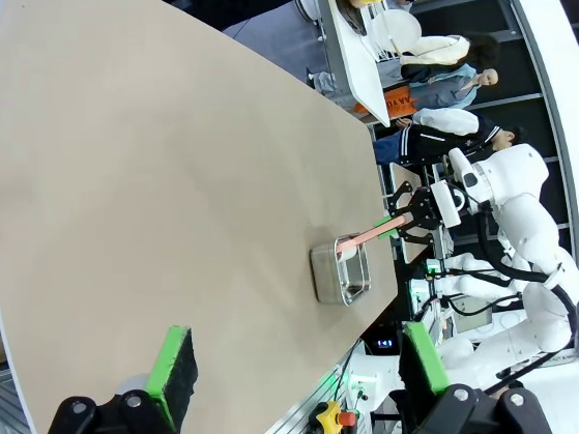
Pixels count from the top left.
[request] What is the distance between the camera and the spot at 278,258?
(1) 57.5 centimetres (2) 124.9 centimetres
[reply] 1
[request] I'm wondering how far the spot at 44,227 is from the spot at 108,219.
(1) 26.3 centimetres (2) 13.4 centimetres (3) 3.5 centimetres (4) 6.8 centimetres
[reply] 4
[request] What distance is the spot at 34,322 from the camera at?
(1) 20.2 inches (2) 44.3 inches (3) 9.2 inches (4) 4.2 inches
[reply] 3
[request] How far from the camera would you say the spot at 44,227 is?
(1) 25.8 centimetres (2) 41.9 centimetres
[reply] 1
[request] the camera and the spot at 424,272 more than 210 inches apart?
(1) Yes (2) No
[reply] 2
